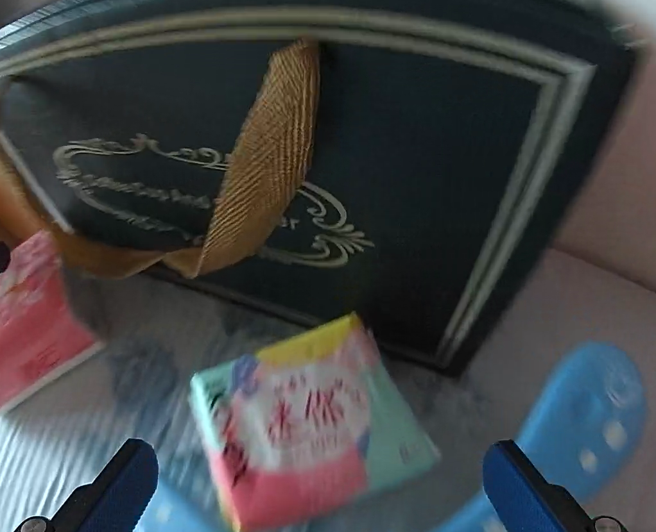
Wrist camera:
(1) Camera distance of the surface at <232, 386> in cm? A rough figure will do. Number only.
Solution: 15
(2) Which is the more distant of the surface at <626, 422> and the surface at <529, 302>?
Solution: surface at <529, 302>
(3) Compare the depth of the surface at <321, 108> and the surface at <232, 498>. Which is farther?
Solution: surface at <232, 498>
(4) Estimate the distance between the camera and the surface at <516, 347>. Answer in cm. A rough figure will do. Number only.
Solution: 20
(5) In the actual world, the surface at <626, 422> is how far from the surface at <232, 386> in cm? A rough figure will do. Number only.
Solution: 16
